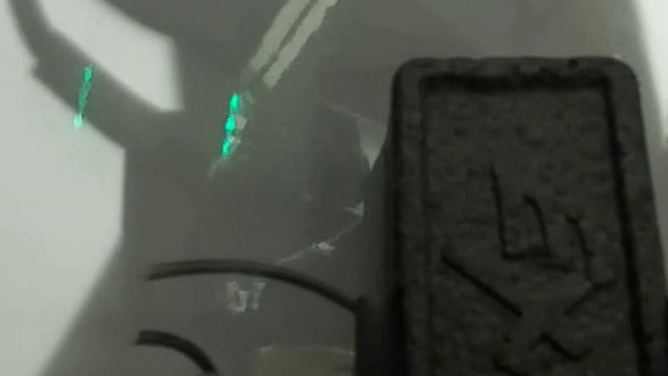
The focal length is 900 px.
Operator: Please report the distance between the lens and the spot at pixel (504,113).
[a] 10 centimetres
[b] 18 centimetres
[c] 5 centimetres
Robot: b
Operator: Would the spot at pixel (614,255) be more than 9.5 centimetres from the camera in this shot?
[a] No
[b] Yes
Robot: b
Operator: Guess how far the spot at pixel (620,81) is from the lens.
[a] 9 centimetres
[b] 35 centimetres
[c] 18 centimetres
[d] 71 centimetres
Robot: c
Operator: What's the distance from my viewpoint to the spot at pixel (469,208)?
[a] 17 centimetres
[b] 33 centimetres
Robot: a
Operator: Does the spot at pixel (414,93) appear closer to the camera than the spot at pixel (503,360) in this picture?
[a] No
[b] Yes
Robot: a
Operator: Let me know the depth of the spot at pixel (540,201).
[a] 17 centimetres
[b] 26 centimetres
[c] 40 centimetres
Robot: a
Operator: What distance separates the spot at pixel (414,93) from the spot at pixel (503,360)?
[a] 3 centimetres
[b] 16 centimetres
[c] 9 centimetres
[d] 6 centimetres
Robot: d
